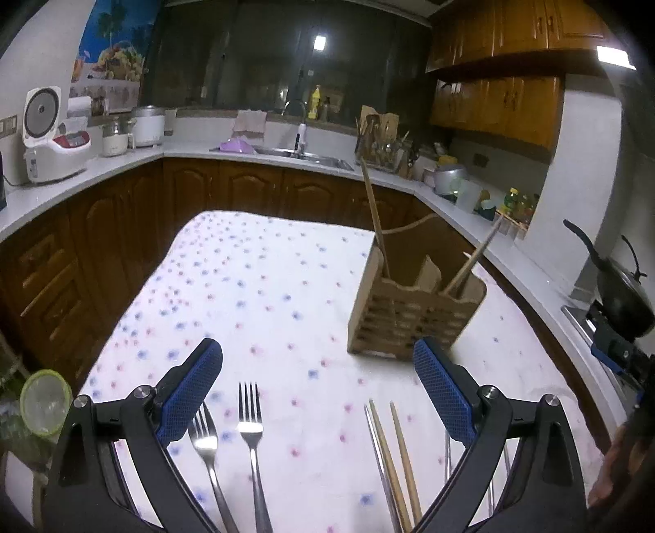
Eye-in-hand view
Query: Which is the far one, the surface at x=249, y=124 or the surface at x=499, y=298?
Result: surface at x=249, y=124
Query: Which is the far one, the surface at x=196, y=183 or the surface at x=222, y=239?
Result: surface at x=196, y=183
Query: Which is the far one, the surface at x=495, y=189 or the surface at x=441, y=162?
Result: surface at x=441, y=162
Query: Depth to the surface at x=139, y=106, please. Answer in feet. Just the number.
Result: 4.6
